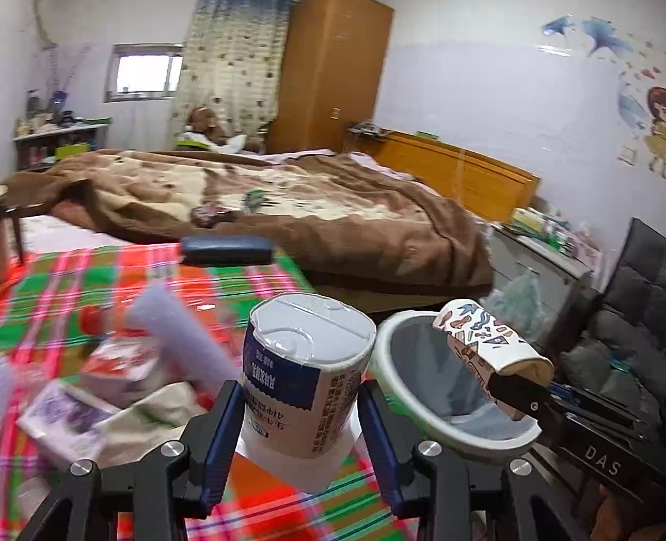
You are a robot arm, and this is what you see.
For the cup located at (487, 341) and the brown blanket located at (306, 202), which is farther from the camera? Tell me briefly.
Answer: It's the brown blanket.
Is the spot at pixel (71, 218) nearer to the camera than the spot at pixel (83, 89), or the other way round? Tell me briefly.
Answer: The closer one is the spot at pixel (71, 218).
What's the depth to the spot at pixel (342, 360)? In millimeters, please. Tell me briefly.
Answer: I'd say 95mm.
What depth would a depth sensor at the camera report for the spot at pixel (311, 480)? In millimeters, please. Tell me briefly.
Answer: About 109mm from the camera.
